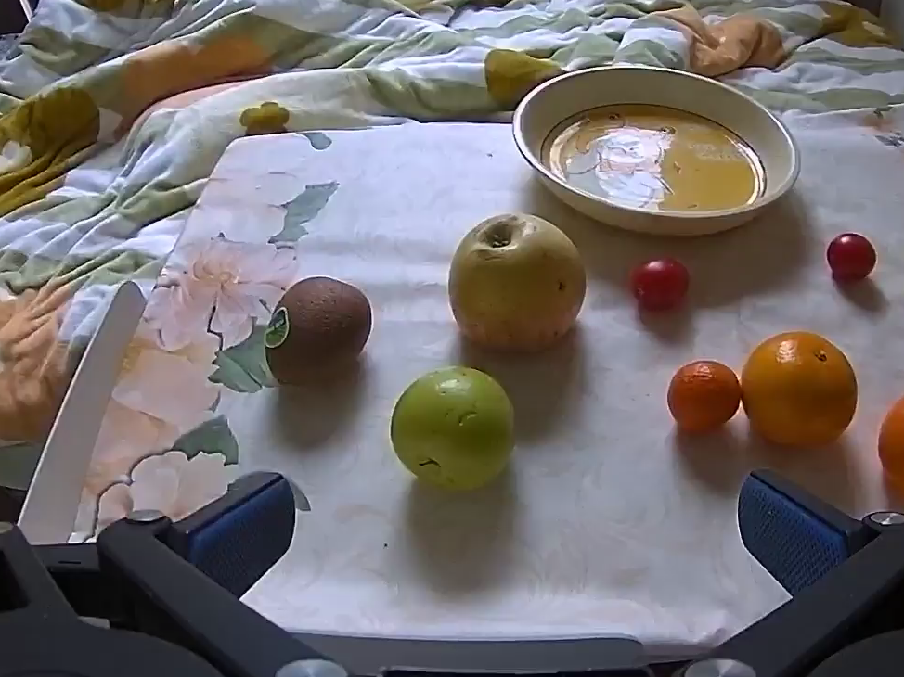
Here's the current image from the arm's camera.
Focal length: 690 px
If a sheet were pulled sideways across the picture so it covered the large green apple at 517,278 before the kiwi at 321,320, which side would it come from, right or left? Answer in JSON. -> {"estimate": "right"}
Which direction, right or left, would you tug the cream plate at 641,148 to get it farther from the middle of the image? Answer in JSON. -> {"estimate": "right"}
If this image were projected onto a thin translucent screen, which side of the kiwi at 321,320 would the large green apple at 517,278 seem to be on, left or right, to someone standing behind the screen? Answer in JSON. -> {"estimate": "left"}
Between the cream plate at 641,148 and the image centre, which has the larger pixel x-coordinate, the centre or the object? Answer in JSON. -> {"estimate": "the object"}
